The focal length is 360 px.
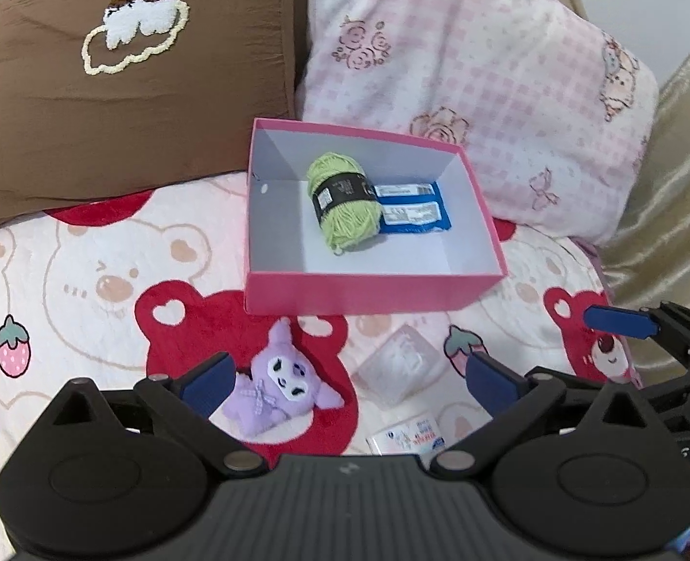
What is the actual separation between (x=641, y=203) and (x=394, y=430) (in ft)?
2.652

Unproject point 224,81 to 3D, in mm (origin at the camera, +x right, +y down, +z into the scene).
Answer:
(-130, -213, 333)

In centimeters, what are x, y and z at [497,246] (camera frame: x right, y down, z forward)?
(16.4, -3.6, 36.7)

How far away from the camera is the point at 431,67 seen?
14.34 inches

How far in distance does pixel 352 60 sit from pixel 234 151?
17.4cm

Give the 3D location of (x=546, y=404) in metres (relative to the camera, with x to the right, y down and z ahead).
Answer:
(0.047, 0.029, 0.072)

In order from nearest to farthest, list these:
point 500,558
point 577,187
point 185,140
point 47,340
1. point 500,558
2. point 47,340
3. point 185,140
4. point 577,187

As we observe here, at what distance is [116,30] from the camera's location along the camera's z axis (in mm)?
257

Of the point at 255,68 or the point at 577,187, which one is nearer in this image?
the point at 255,68

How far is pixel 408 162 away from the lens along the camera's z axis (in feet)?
1.438

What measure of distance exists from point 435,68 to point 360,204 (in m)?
0.190

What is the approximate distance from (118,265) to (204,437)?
13.61 inches

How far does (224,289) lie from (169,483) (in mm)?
329

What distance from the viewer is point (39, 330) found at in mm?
271

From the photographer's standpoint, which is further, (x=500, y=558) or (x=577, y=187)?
(x=577, y=187)

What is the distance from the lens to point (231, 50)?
0.314 m

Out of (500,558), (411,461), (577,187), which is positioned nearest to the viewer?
(500,558)

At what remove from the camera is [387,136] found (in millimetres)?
396

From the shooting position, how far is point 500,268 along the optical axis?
14.19 inches

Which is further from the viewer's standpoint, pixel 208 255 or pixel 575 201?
pixel 575 201

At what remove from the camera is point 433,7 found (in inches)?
12.16

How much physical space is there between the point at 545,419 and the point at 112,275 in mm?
389

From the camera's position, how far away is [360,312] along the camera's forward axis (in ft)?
1.264
